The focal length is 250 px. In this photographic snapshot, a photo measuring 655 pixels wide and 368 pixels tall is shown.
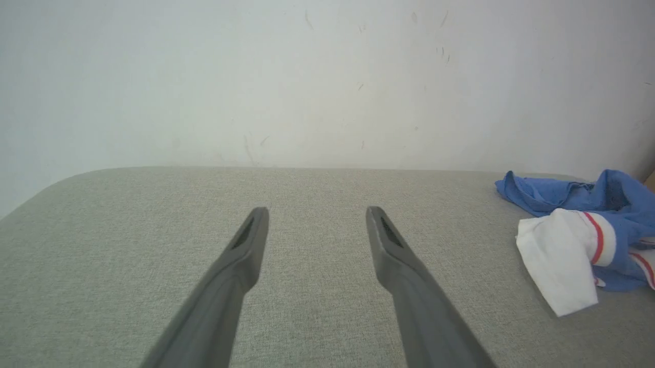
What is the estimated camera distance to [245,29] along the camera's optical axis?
43.9 cm

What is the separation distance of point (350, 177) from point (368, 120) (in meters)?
0.208

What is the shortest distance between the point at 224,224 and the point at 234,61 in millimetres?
330

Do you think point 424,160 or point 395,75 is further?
point 424,160

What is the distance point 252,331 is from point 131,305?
0.319 feet

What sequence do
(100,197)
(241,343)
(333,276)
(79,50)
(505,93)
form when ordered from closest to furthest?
(241,343) < (333,276) < (100,197) < (79,50) < (505,93)

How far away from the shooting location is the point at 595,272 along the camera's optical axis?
0.800ft

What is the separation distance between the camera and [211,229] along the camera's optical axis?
0.876 feet

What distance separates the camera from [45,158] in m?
0.490

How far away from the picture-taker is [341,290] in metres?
0.213

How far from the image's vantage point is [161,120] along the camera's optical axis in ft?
1.624

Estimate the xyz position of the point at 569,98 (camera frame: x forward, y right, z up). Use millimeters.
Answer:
(614, 615, 203)

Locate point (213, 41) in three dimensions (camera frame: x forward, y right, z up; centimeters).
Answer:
(44.1, -19.7, 24.0)

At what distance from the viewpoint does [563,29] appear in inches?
20.69

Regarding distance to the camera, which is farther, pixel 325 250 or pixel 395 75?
pixel 395 75

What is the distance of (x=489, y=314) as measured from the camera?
20.7cm

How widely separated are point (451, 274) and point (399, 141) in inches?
16.20

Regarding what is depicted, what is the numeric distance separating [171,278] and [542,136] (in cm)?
86.2

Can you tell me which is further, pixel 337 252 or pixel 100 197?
pixel 100 197

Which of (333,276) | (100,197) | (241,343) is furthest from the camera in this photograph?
(100,197)

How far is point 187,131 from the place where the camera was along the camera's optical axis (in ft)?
1.686

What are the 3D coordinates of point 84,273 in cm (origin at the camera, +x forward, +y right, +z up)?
(21.0, -20.7, -8.2)

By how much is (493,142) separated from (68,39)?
2.980ft
